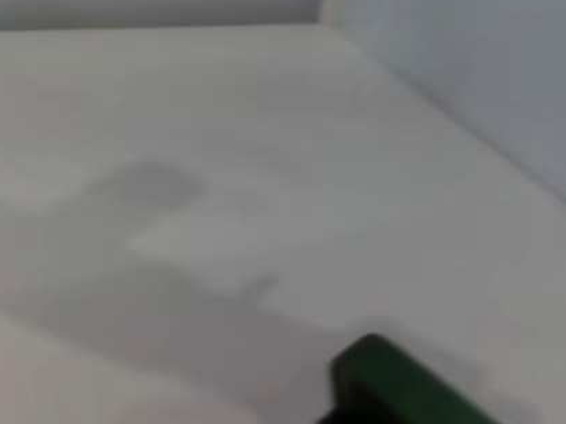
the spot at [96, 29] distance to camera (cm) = 58.7
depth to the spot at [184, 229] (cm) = 39.9
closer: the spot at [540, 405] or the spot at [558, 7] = spot at [540, 405]
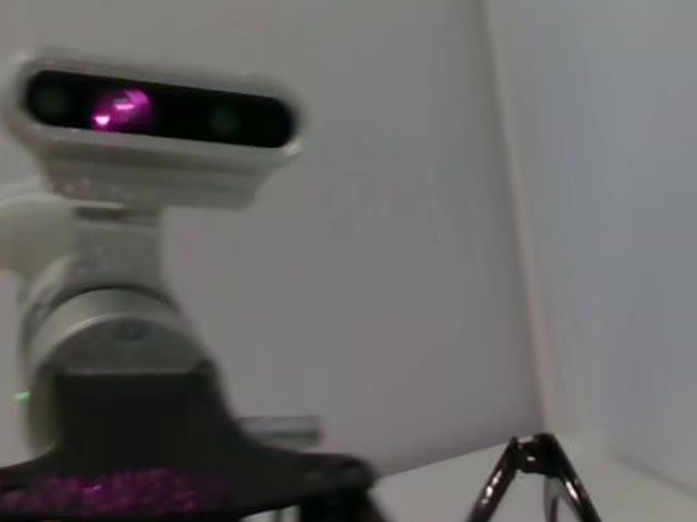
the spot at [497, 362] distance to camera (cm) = 82.7
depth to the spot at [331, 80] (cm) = 76.1
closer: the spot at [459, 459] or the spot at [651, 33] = spot at [651, 33]
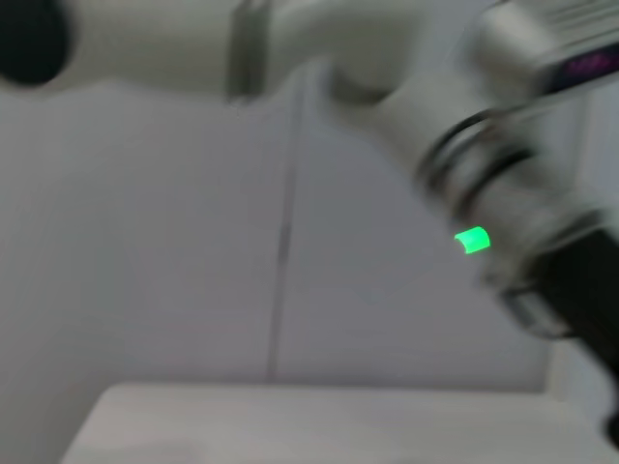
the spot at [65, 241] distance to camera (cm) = 72.2
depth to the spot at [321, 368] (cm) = 74.5
